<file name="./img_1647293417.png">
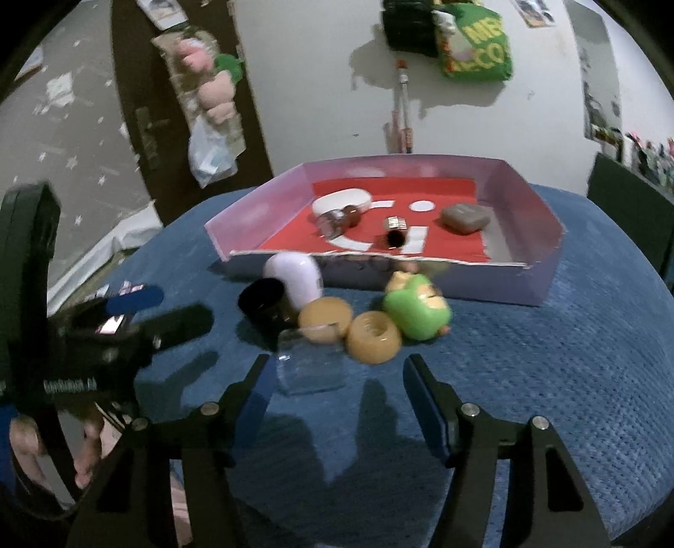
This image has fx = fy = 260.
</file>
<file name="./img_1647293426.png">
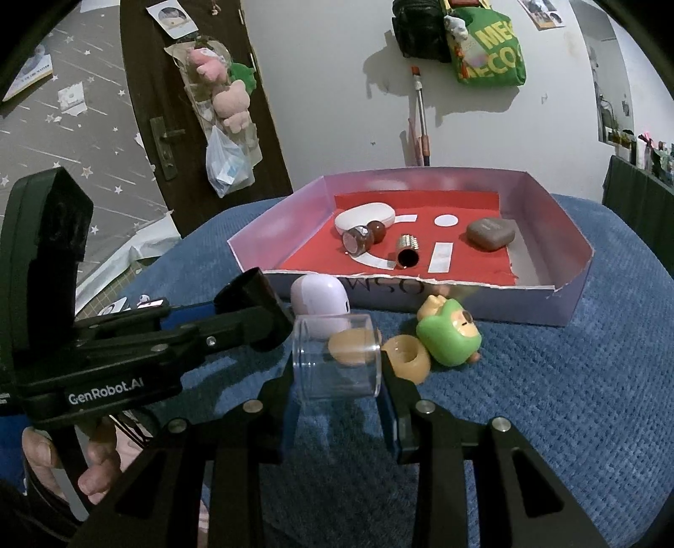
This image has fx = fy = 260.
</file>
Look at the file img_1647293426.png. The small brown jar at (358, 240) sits 10.9 in from the camera.
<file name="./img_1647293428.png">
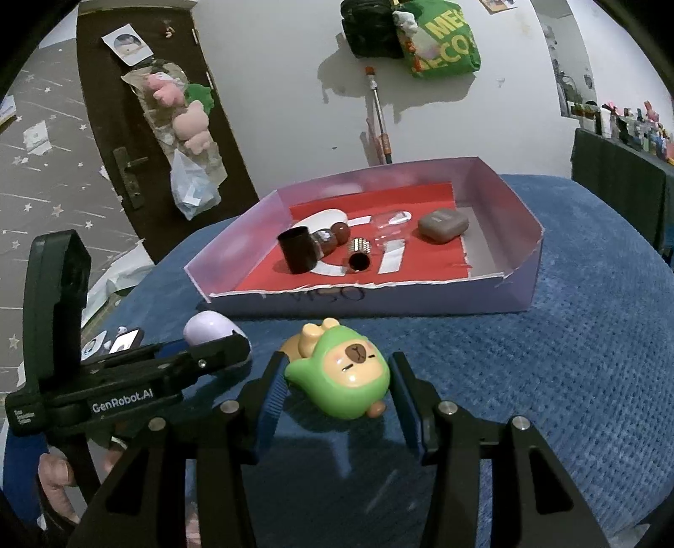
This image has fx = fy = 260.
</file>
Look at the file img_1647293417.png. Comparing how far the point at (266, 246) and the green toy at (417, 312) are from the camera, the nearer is the green toy at (417, 312).
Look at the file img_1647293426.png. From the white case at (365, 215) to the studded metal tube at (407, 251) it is 4.0 in.
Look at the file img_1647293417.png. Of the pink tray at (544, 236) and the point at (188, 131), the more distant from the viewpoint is the point at (188, 131).
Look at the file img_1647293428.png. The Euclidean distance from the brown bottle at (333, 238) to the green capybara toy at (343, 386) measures 8.8 in.
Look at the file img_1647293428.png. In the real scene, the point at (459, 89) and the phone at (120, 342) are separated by 55.9 in, point to point.
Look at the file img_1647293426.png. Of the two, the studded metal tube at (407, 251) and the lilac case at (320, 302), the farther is the studded metal tube.
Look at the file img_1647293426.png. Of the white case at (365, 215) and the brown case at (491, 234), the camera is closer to the brown case.
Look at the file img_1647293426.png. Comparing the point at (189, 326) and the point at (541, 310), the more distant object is the point at (541, 310).
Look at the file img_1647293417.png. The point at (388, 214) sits 12.7 in from the camera.
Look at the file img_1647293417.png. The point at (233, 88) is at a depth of 30.9 in.
